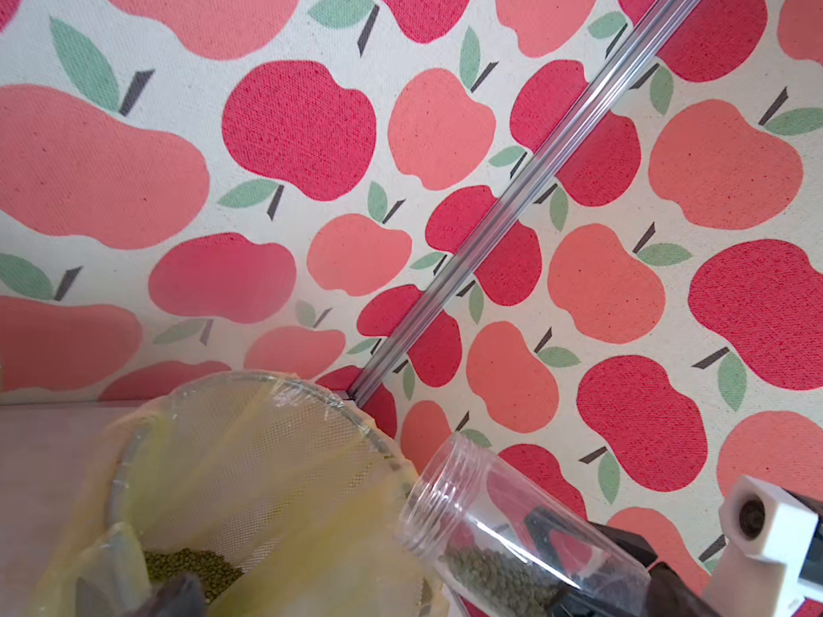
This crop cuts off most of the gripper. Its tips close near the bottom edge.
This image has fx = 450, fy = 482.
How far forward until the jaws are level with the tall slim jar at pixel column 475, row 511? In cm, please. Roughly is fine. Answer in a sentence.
Measured along the approach axis, the fingertips are short of the tall slim jar at pixel column 475, row 511 by 9 cm.
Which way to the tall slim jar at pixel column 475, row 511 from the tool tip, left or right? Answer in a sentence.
To grasp the tall slim jar at pixel column 475, row 511, the jaws have to slide right.
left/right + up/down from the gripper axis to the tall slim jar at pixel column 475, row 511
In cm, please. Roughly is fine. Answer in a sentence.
The sideways and vertical offset from the gripper's axis to the tall slim jar at pixel column 475, row 511 is 2 cm to the right and 7 cm down.
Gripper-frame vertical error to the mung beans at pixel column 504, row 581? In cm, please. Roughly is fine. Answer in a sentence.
The up/down offset of the mung beans at pixel column 504, row 581 from the tool axis, in the gripper's frame, is 10 cm down.
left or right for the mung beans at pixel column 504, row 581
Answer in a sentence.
In this image, the mung beans at pixel column 504, row 581 sits on the gripper's right.
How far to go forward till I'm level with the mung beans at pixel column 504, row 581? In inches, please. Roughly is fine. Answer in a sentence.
The along-axis distance from the fingertips to the mung beans at pixel column 504, row 581 works out to 3 in.
